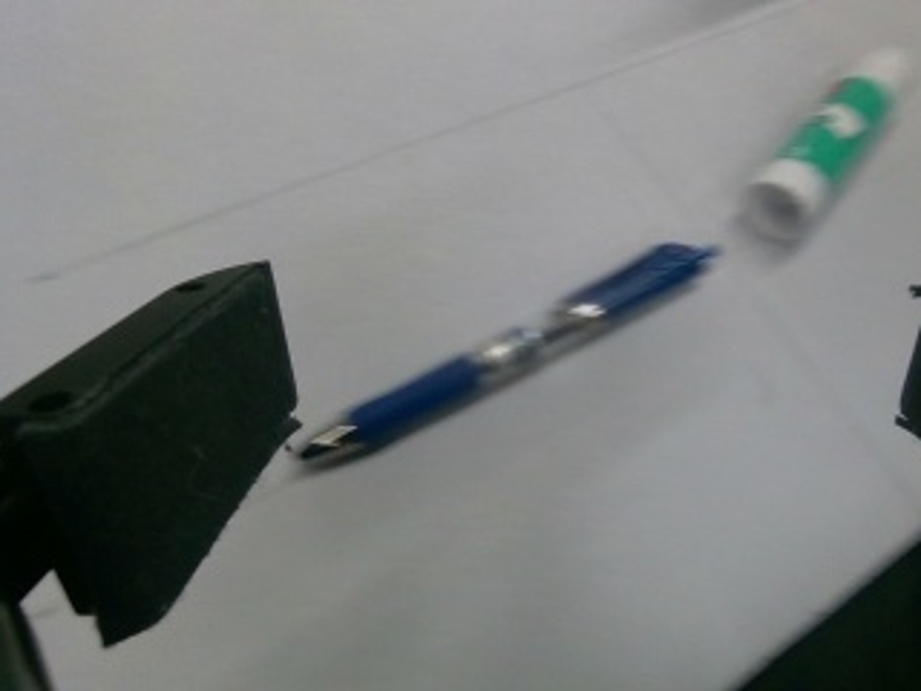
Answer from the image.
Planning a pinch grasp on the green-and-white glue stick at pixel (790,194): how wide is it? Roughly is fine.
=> 23 mm.
